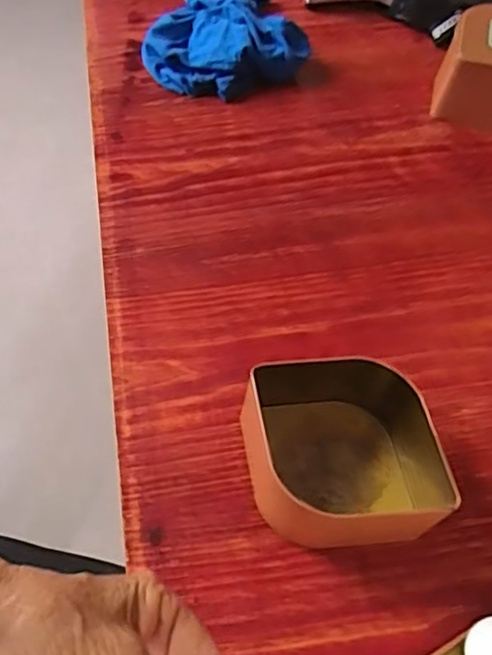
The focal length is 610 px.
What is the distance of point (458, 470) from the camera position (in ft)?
1.385

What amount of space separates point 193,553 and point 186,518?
0.85 inches

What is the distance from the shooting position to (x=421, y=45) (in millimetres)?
689

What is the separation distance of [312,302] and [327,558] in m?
0.190

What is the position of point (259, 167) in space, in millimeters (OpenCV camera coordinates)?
(7, -145, 564)

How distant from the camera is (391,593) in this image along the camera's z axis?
0.374 m

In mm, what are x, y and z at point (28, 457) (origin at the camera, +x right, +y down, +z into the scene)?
(-342, 204, 896)

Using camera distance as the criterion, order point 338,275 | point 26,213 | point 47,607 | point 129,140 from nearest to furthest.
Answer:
point 47,607 < point 338,275 < point 129,140 < point 26,213

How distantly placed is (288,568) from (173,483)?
3.37 inches

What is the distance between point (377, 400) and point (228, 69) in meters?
0.378

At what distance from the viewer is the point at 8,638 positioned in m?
0.228

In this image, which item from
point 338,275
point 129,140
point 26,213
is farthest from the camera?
point 26,213

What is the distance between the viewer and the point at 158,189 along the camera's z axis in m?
0.538

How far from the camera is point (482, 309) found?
19.75 inches

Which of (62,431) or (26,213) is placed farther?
(26,213)

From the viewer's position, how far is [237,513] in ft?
1.269

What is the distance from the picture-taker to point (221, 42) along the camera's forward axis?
616 millimetres

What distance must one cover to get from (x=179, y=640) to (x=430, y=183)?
0.448m

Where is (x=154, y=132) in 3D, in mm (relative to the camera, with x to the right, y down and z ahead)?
(-92, -188, 581)

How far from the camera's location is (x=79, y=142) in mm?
1255

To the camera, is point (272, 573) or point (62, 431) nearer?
point (272, 573)

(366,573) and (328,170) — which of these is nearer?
(366,573)

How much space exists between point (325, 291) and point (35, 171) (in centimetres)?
108.0
